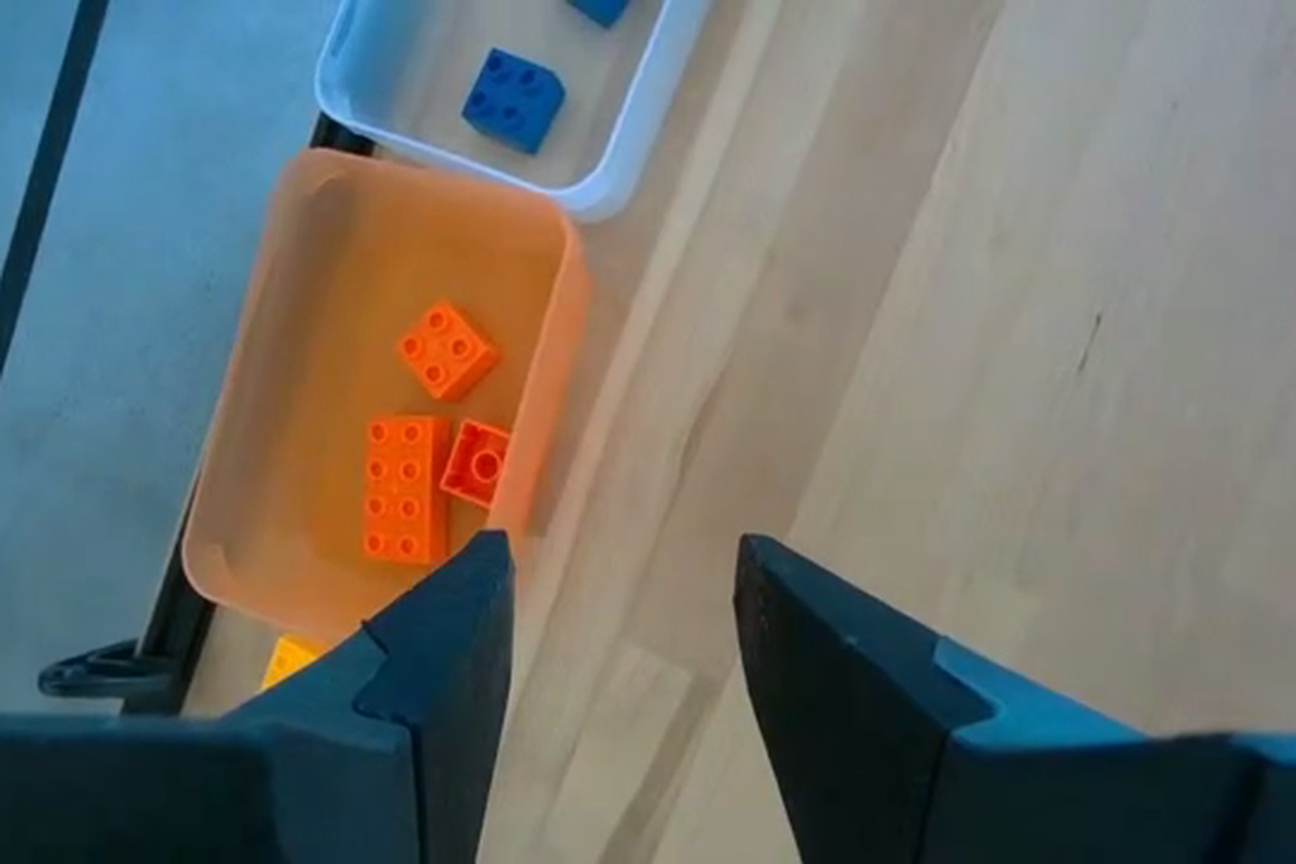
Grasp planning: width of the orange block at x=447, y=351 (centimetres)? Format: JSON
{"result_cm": 3.8}
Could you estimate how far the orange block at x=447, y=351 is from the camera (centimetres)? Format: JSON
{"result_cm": 34.1}
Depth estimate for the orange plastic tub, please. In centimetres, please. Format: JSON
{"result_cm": 35.9}
